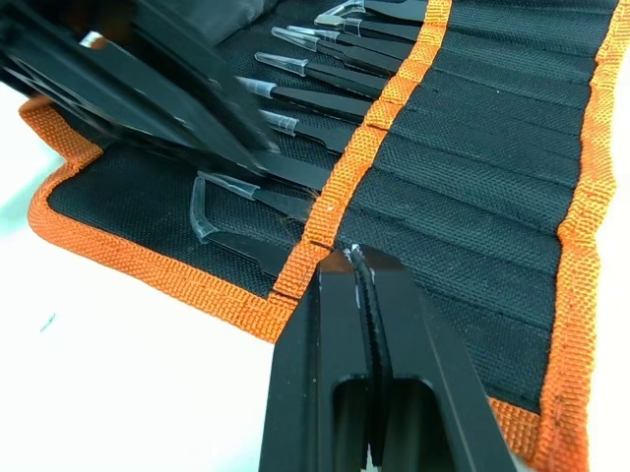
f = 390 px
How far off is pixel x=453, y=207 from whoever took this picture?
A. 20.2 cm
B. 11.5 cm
B
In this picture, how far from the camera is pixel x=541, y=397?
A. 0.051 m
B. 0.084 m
B
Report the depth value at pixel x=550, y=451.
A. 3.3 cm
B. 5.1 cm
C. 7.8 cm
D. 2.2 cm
C
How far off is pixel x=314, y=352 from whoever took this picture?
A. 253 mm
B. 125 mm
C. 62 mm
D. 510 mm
C
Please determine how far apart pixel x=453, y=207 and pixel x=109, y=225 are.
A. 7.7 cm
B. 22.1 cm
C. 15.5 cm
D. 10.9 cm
D
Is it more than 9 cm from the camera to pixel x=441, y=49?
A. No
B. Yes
B
